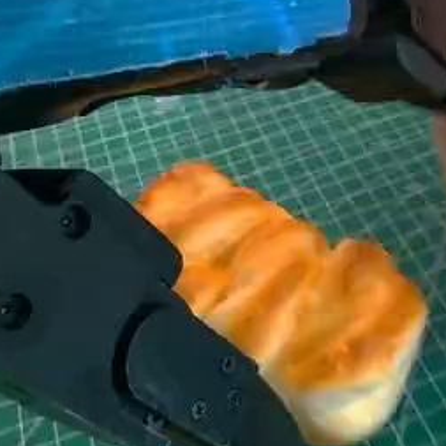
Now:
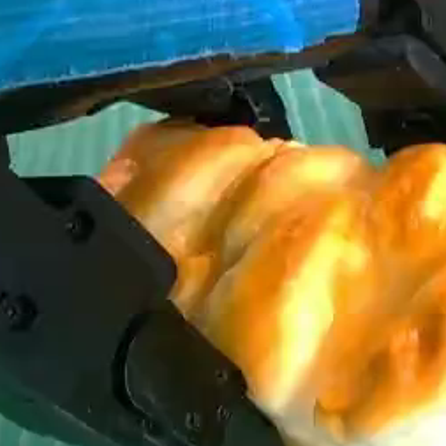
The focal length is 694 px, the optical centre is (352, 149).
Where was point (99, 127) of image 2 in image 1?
out of view
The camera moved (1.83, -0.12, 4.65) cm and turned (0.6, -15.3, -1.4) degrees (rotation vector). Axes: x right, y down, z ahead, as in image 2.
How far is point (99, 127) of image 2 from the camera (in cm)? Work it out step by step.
Same point in image 1: out of view, so can't triangulate
Estimated depth ≈ 31.0 cm
